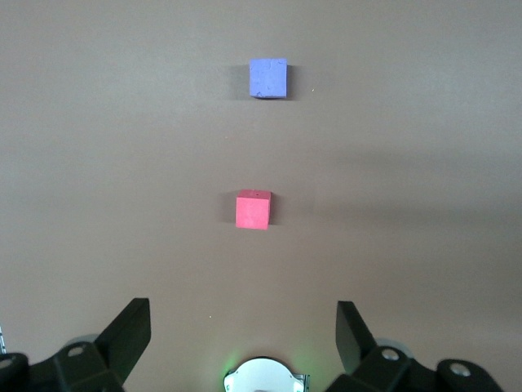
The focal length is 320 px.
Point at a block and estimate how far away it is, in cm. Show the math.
Location: (267, 71)
Edges: (268, 59), (268, 98)
Apparent size = 98 - 59 = 39 px
Real size: about 6.2 cm
Distance = focal length * real size / apparent size = 320 * 6.2 / 39 = 50.9 cm
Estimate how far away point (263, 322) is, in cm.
71.8
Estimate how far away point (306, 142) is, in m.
0.604
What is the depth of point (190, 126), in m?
0.612
